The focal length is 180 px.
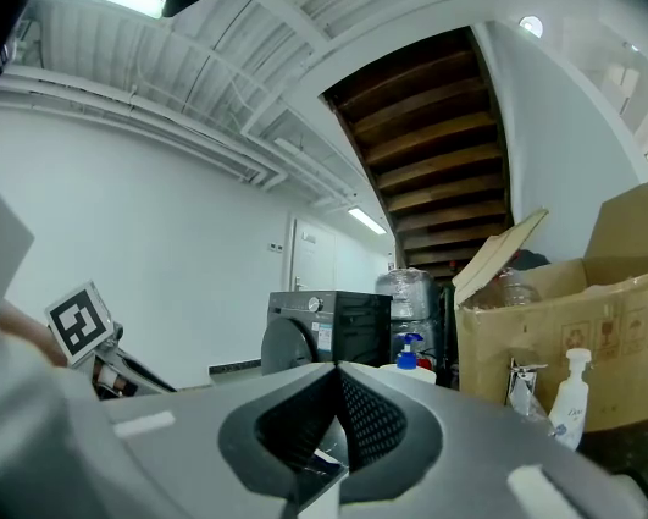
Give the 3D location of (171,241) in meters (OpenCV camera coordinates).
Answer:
(-1.425, -0.193, 1.490)

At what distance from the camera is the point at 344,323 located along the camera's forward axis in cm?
74.3

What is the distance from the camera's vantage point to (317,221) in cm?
300.6

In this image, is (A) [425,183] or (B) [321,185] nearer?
(A) [425,183]

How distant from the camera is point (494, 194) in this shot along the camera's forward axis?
51.19 inches

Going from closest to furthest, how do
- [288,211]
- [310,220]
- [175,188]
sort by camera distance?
[175,188], [288,211], [310,220]

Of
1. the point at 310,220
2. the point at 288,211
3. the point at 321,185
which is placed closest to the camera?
the point at 321,185

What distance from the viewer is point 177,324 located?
1407 mm

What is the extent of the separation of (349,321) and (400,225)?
156.7cm

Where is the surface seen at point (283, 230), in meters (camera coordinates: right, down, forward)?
(-0.548, -0.401, 2.505)

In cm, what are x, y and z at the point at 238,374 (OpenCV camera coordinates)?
(-94.1, 120.9, 169.5)

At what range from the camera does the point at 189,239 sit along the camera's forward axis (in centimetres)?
162.4

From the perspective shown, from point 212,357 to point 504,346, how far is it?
84.49 inches

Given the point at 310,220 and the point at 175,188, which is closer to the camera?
the point at 175,188

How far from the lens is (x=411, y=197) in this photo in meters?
1.702

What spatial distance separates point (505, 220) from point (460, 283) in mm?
1629

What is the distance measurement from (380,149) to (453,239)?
120.8 centimetres

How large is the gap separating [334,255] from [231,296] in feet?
6.047

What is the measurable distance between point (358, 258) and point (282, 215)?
5.963 feet

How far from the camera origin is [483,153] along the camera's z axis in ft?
3.619

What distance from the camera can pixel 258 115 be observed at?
52.29 inches

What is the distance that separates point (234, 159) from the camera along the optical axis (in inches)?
69.29

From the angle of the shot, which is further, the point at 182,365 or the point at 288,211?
the point at 288,211
